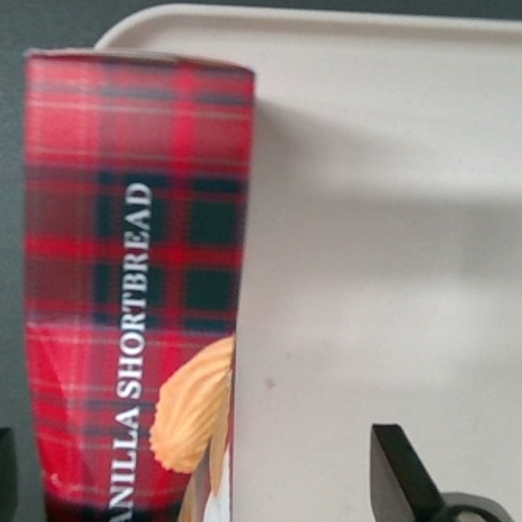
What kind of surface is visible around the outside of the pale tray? It is a plain, dark grey surface.
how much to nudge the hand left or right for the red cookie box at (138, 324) Left by 0.5 cm.
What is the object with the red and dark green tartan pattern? It is a package of vanilla shortbread.
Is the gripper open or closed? It looks open.
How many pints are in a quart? There are two pints in a quart.
